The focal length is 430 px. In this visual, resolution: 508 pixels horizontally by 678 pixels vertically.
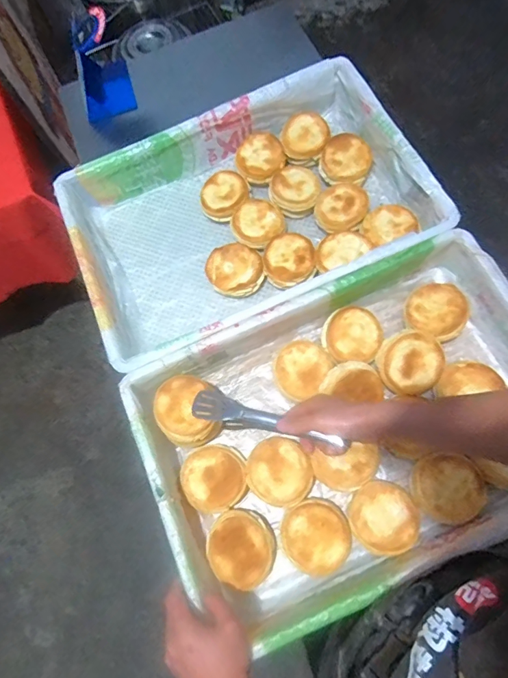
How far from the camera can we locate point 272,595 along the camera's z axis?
0.638 meters

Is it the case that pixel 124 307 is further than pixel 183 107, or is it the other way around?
pixel 183 107

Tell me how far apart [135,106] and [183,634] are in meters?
1.057

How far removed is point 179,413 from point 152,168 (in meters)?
0.501

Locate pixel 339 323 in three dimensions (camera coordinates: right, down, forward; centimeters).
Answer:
(14.3, -2.6, 71.3)

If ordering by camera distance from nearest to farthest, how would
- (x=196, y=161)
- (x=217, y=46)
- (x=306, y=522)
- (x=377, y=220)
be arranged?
(x=306, y=522), (x=377, y=220), (x=196, y=161), (x=217, y=46)

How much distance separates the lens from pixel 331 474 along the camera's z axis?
653 mm

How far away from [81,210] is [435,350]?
2.235 ft

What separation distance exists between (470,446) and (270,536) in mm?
318

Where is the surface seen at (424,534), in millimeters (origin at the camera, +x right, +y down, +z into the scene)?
(261, 299, 657)

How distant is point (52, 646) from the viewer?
136.7 centimetres

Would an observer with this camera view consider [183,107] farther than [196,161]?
Yes

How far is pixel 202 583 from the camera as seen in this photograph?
581 millimetres

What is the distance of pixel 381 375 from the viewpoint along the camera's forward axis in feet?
2.204

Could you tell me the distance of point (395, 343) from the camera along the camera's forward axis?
0.668m

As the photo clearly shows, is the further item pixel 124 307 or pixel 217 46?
pixel 217 46

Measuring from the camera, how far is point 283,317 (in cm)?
67.2

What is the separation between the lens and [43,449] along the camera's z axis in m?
1.627

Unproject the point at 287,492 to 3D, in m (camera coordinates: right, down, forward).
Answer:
(0.050, 0.228, 0.642)

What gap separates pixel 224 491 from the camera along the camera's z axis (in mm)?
659

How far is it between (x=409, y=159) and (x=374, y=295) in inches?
9.40

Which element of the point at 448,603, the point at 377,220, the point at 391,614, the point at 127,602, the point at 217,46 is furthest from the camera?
the point at 127,602

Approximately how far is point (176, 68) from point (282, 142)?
0.356m
